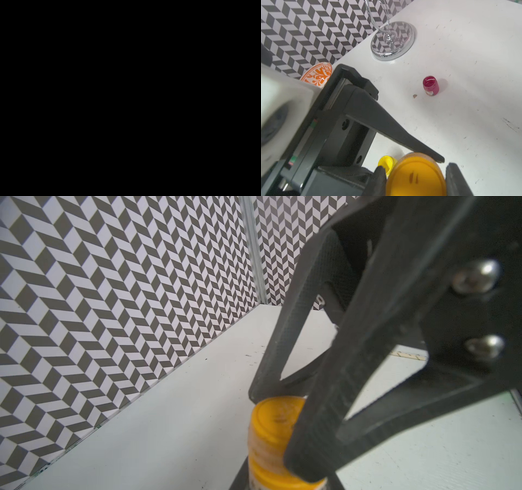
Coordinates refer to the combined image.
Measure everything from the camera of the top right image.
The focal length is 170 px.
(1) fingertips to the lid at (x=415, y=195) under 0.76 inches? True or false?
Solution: True
